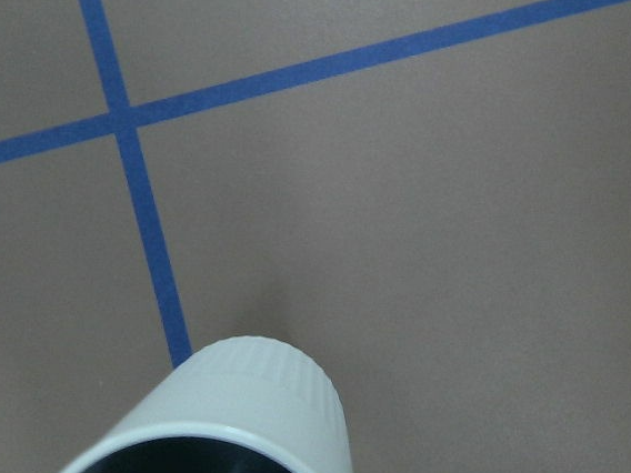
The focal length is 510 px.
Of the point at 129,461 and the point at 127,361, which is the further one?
the point at 127,361

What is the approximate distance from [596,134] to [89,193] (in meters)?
0.23

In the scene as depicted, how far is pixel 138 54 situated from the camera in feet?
0.77

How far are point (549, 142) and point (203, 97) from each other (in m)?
0.16

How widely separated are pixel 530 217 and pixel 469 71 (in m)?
0.07

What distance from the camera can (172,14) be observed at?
23.6cm

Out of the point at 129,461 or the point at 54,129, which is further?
the point at 54,129

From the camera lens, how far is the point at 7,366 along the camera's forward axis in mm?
226

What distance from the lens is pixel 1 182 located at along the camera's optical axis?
23.0 centimetres

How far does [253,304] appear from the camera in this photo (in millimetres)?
231

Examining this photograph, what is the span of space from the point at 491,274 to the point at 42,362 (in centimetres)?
20.5

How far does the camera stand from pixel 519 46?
9.43 inches

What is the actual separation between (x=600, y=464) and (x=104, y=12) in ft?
1.00

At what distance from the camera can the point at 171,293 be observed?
230 mm

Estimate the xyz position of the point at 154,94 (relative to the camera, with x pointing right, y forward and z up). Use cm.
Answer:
(-7.3, 23.4, 6.5)

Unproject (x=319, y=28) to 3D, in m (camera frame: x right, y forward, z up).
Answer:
(0.002, 0.237, 0.096)

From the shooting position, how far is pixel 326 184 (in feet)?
0.77

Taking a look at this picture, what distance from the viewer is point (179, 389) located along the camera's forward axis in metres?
0.12

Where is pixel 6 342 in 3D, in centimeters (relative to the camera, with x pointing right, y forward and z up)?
(-13.8, 22.7, -4.7)

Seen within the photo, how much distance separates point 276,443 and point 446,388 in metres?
0.15
